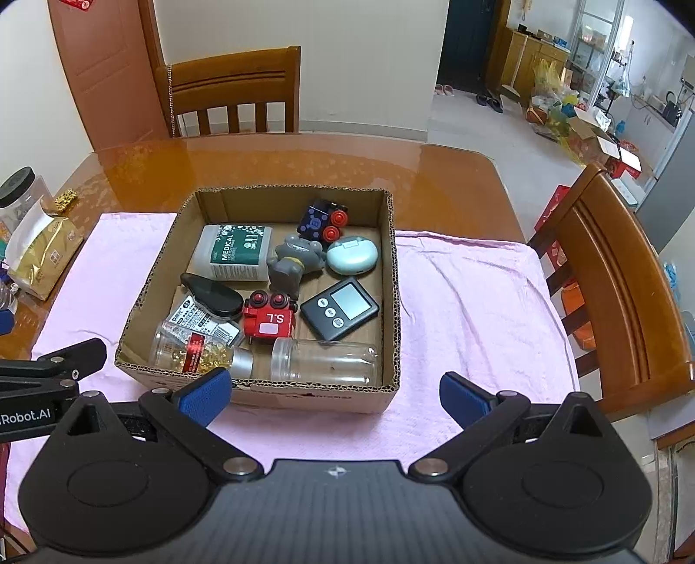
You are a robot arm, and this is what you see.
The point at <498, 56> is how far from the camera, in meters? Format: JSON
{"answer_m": 2.434}
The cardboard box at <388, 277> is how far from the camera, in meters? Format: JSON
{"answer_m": 0.319}
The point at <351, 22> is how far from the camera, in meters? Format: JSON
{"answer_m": 1.346}
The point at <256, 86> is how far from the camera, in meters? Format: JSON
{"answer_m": 0.684}
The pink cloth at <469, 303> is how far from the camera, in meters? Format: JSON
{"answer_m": 0.365}
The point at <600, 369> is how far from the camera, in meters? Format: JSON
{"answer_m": 0.339}
